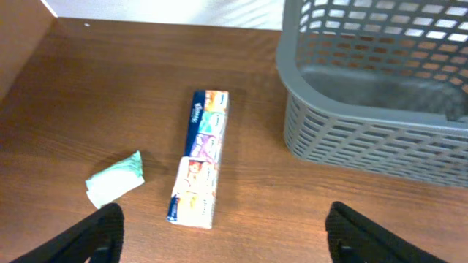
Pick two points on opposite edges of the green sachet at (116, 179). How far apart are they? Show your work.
True size ≈ 6.0 cm
Endpoints: (109, 167), (124, 193)
Size in pixels = sqrt((124 - 109)^2 + (193 - 167)^2) = 30 px
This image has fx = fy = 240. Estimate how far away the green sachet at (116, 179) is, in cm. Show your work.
Depth = focal length * true size / size in pixels = 240 * 6.0 / 30 = 48.0 cm
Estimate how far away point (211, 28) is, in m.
0.654
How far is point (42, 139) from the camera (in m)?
0.532
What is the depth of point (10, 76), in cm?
59.7
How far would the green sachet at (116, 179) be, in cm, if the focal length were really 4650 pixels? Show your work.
Depth = focal length * true size / size in pixels = 4650 * 6.0 / 30 = 930.0 cm
